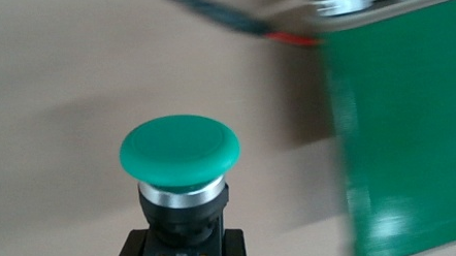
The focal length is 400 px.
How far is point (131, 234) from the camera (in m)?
0.154
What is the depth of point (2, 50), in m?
0.220
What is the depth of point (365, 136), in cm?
20.3
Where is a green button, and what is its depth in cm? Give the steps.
Position in the image: (182, 151)
Edge pixels: (121, 151), (238, 151)
Size in pixels = 238 - 121 = 117 px
Actual size ≈ 4.0 cm
Depth = focal length × actual size / size in pixels = 400 × 4.0 / 117 = 13.7 cm
